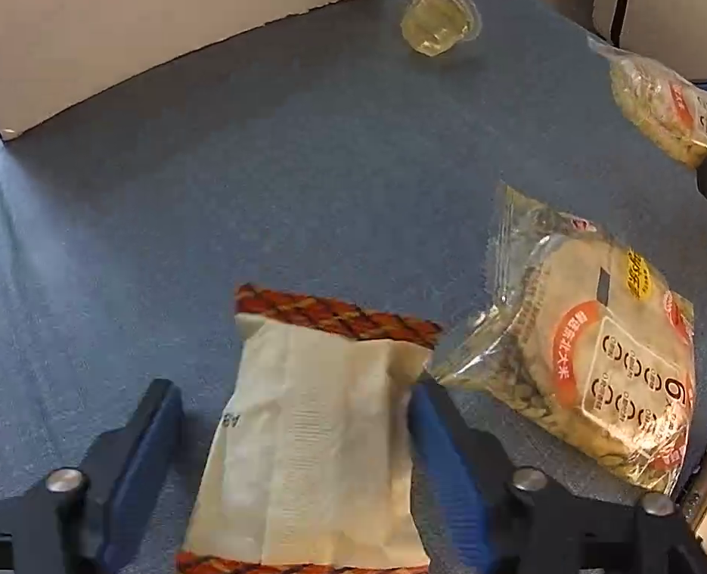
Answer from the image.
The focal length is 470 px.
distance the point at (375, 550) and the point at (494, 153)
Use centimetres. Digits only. 16.9
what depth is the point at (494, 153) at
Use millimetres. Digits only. 199
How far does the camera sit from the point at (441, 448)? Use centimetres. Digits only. 9.6
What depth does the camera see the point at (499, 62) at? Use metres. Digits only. 0.252
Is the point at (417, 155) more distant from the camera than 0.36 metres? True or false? false
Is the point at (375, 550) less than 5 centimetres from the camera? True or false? false
